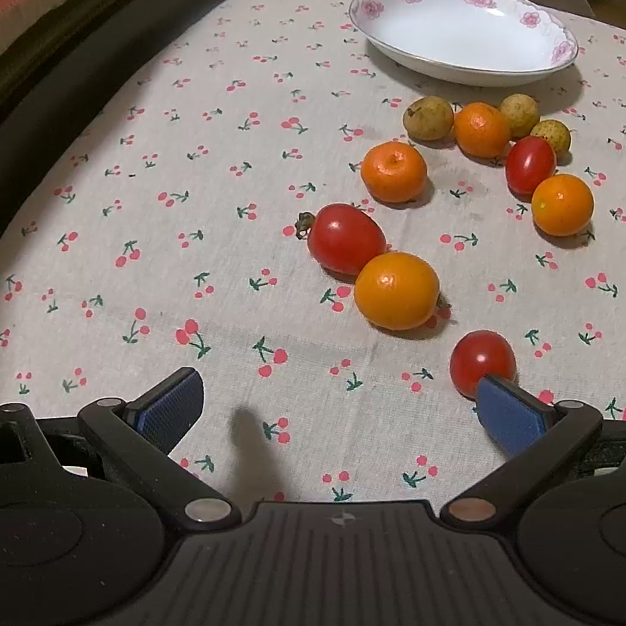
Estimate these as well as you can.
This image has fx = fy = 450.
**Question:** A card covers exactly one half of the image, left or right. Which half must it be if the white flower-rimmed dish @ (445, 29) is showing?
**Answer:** left

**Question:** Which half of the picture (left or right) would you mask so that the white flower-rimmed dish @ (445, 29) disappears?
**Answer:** right

